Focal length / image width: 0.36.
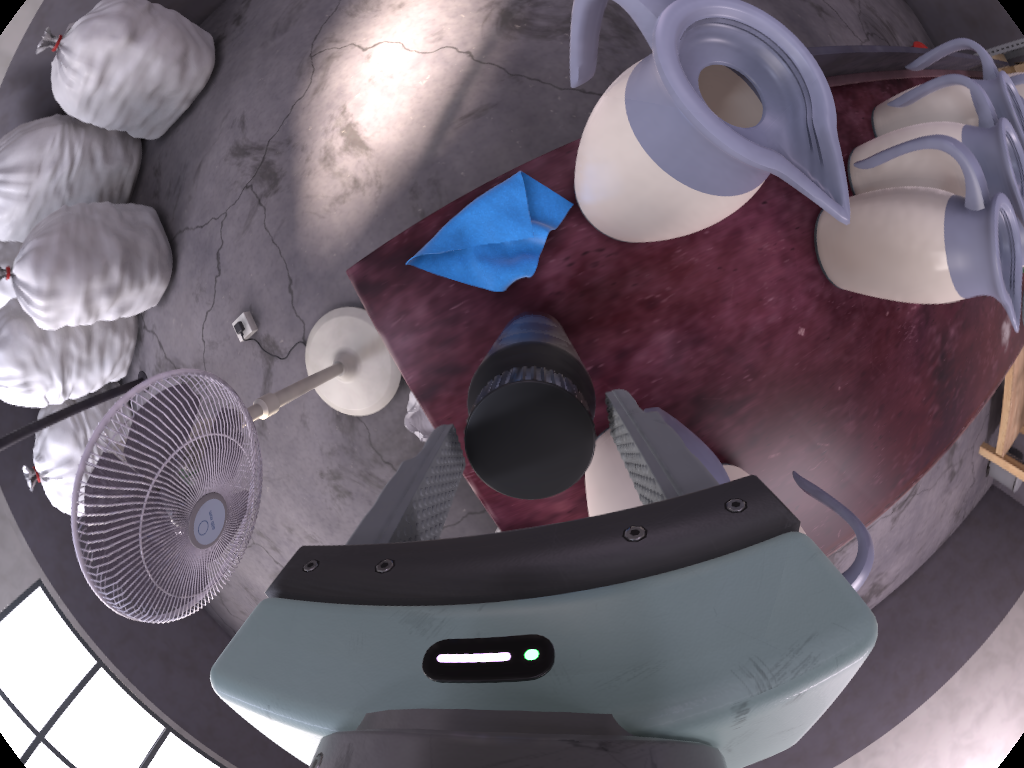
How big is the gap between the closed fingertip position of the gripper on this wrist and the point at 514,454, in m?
0.025

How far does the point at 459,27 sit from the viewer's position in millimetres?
846

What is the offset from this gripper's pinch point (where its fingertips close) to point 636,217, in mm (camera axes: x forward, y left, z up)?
(67, -83, 148)

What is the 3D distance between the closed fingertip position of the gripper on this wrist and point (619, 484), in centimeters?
18.0

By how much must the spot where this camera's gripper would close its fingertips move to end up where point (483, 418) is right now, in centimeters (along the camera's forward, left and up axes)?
(-2.5, 2.3, 0.8)

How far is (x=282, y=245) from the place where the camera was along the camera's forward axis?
1.087 metres

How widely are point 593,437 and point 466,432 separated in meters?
0.055

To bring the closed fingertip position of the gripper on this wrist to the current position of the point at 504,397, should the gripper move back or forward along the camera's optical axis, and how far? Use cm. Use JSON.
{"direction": "back", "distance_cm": 2.8}

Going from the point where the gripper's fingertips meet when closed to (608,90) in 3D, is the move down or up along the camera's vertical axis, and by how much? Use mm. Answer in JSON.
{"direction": "up", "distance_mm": 221}

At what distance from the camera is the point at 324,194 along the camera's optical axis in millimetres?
1035

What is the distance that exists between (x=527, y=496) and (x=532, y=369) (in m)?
0.059

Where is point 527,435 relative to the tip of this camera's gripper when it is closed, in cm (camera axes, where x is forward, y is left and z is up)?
(-2.4, 0.4, 0.1)

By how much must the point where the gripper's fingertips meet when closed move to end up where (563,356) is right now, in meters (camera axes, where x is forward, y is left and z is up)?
(0.013, -0.017, 0.038)

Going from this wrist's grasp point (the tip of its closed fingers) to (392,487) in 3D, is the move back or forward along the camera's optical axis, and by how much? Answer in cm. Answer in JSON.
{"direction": "back", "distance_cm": 5.7}

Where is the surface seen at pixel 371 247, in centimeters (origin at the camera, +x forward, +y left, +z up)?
(107.9, 44.8, 43.5)

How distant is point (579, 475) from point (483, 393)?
0.057 m

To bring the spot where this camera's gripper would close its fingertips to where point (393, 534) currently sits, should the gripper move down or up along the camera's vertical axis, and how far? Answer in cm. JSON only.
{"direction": "down", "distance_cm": 2.1}

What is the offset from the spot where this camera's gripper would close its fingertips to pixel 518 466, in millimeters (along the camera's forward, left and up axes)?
(-20, 8, -14)

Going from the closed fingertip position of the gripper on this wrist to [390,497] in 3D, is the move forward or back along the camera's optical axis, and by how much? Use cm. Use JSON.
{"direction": "back", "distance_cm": 6.4}

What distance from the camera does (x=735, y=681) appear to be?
0.028 meters
